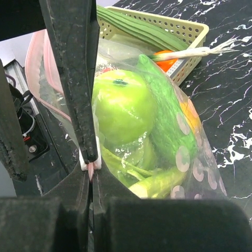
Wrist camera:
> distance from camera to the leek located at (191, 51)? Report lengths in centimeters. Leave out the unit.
41
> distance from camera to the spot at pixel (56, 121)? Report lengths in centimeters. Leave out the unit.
55
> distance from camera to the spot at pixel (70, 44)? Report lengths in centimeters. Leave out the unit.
7
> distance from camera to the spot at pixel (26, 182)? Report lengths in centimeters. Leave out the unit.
47
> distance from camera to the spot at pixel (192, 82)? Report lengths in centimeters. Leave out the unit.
50
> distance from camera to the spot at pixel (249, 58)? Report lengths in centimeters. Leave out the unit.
50
